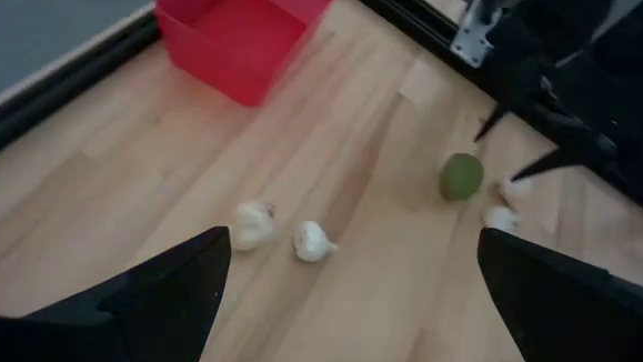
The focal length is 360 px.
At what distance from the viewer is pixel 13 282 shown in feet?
0.836

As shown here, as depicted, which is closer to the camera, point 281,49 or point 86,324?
point 86,324

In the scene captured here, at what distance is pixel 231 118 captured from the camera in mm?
373

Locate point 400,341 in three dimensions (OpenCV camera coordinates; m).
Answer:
(0.073, 0.149, 0.331)

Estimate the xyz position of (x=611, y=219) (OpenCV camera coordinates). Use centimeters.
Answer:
(42.8, 5.6, 51.8)

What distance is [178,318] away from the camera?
0.076m

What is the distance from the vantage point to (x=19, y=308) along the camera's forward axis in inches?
9.83

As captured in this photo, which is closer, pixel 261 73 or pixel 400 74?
pixel 261 73

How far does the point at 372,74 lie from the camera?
1.552 ft

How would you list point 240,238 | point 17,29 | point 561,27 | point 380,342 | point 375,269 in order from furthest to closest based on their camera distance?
point 17,29 → point 561,27 → point 375,269 → point 380,342 → point 240,238

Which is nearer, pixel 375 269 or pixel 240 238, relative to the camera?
pixel 240 238

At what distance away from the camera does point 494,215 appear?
1.371ft

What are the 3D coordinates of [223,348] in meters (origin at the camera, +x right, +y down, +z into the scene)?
(-0.077, 0.131, 0.280)

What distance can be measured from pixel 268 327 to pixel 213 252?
0.231m

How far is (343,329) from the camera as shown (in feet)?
1.044

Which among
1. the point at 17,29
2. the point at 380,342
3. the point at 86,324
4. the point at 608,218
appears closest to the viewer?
the point at 86,324

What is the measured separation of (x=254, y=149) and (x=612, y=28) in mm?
327

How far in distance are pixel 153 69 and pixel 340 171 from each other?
0.714 feet

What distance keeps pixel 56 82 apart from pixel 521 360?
0.516m

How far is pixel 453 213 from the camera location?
1.374ft

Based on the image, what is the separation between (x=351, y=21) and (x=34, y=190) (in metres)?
0.418

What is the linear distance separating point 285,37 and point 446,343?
38.9cm

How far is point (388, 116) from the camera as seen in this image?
451 mm
